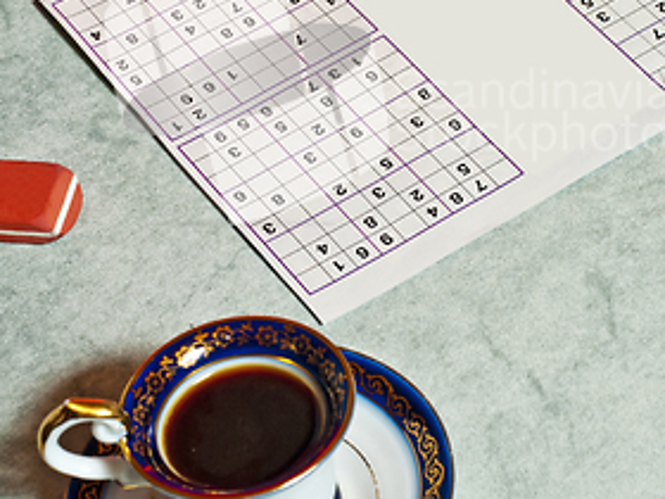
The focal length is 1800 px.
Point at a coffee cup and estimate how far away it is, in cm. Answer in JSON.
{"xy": [229, 440], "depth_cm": 50.1}
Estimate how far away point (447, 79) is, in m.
0.64
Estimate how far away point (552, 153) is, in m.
0.62
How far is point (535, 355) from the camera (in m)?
0.57
